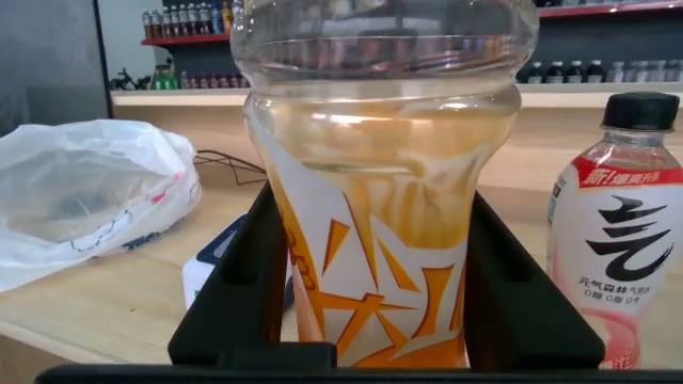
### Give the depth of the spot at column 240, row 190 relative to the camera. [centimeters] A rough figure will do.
About 68 cm.

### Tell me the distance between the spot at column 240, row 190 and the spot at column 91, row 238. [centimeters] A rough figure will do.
About 27 cm.

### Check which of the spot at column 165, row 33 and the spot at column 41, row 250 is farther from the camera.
The spot at column 165, row 33.

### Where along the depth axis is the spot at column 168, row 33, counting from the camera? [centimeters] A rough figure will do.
About 228 cm.

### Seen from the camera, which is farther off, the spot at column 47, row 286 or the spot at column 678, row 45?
The spot at column 678, row 45.

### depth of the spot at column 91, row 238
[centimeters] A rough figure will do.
About 46 cm.

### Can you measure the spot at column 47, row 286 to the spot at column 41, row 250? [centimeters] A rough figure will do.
About 7 cm.

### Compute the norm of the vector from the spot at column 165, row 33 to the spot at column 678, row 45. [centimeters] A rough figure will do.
About 276 cm.

